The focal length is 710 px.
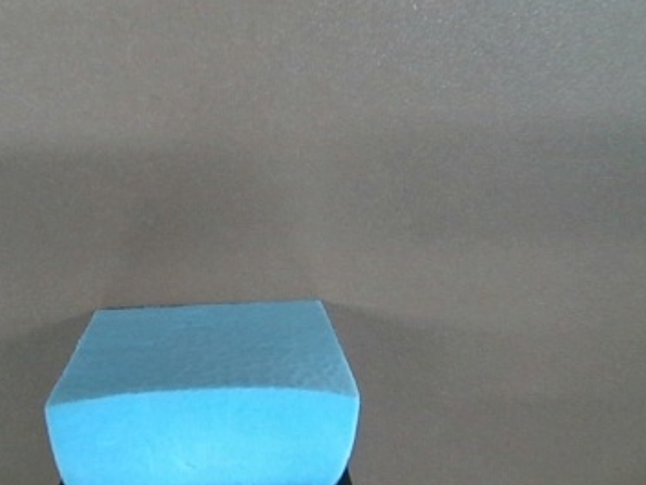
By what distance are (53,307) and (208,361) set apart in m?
0.06

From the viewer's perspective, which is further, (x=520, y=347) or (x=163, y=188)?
(x=520, y=347)

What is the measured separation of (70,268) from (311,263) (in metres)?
0.06

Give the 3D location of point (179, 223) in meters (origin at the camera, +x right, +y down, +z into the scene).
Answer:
(-0.037, -0.005, 0.180)

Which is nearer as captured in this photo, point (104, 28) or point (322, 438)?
point (322, 438)

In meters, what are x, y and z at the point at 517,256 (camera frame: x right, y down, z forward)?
(0.051, 0.004, 0.193)

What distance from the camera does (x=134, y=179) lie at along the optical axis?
17.6cm

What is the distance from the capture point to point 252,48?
17.3cm

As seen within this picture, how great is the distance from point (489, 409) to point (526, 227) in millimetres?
52

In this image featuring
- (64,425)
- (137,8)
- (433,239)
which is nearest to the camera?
(64,425)

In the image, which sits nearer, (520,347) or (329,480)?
(329,480)

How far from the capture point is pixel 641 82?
186mm

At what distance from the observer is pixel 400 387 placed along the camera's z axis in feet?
0.65

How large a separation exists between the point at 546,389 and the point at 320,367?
8.7 cm

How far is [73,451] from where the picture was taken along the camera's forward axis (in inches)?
4.97

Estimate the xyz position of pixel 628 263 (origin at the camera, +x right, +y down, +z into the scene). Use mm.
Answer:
(81, 6, 196)

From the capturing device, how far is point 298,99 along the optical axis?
0.18 metres

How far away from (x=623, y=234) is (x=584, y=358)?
3.5 centimetres

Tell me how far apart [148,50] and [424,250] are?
0.09 m

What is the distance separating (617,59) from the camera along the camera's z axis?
184mm

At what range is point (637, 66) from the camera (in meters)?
0.18

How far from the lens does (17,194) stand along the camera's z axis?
0.570 ft

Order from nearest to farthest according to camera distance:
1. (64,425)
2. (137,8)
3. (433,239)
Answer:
(64,425), (137,8), (433,239)
